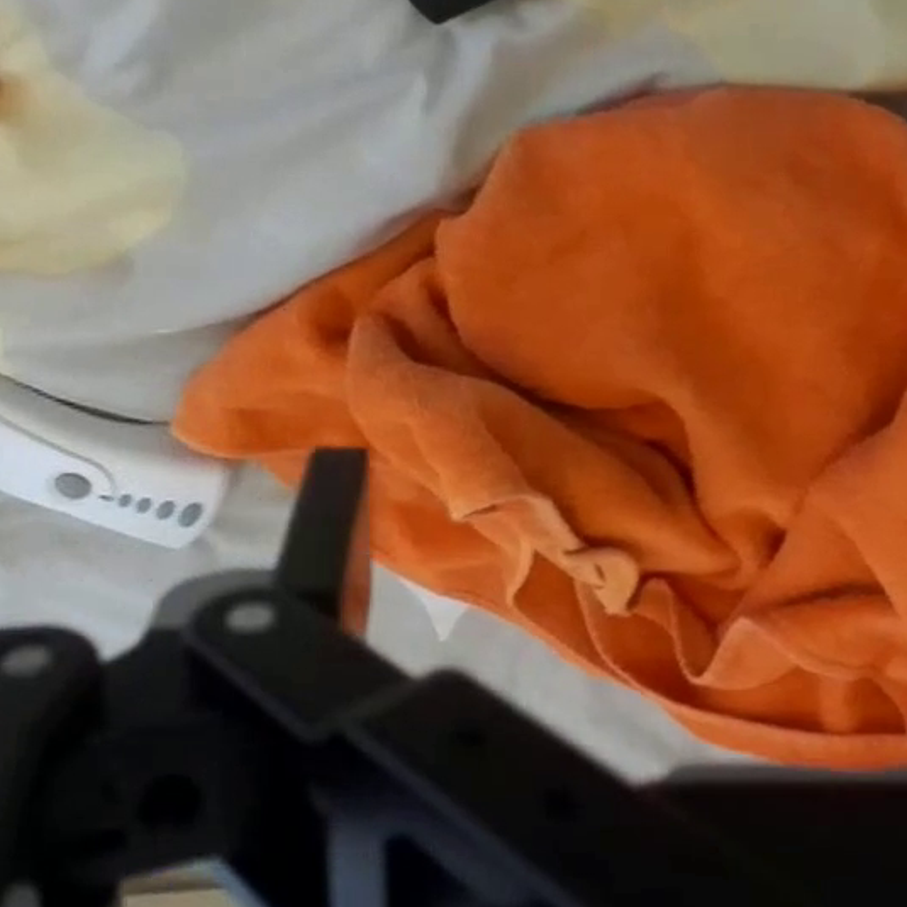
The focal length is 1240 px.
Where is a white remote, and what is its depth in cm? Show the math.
Position in the image: (107, 472)
Endpoints: (54, 509), (88, 413)
Size in pixels = sqrt((88 - 54)^2 + (509 - 413)^2) = 102 px
Actual size: about 4.5 cm
Distance = focal length * actual size / size in pixels = 1240 * 4.5 / 102 = 54.7 cm
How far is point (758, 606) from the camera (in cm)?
48.7
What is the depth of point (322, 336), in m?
0.487
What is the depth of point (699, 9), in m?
0.447
